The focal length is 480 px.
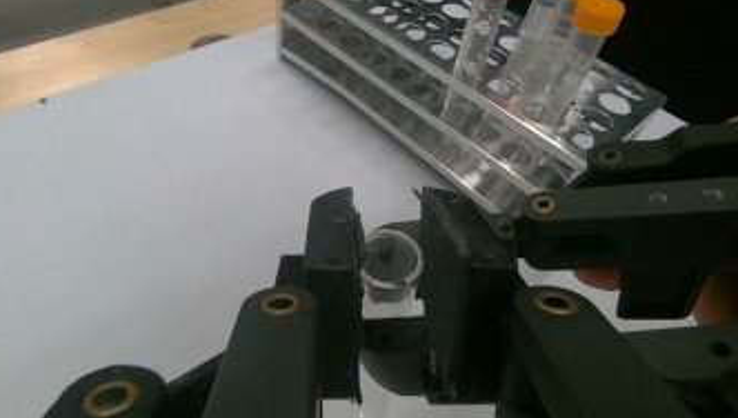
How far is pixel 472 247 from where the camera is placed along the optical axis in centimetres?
8.4

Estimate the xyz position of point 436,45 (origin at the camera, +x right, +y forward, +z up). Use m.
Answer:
(0.041, 0.299, 0.099)

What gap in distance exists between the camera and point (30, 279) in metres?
0.23

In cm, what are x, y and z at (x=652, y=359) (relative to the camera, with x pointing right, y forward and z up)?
(4.4, 7.7, -2.3)

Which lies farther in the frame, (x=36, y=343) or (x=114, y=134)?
(x=114, y=134)

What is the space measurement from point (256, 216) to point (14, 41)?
5.317ft

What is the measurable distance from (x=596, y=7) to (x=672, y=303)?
0.16m

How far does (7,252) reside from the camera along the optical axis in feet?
0.78

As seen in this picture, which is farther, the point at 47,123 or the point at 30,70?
the point at 30,70

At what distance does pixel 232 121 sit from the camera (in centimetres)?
33.0

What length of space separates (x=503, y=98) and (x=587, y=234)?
16.9cm

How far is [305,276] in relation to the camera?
8.0 centimetres

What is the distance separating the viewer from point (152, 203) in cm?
27.3

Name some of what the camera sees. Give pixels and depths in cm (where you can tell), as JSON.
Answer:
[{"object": "orange-capped tube", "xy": [570, 61], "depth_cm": 25.8}, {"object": "red-capped tube", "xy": [481, 32], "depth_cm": 25.8}, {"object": "clear test tube", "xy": [385, 261]}]

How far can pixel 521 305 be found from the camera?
2.85 inches

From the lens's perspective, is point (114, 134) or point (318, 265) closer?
point (318, 265)

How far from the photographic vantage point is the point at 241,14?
0.46m
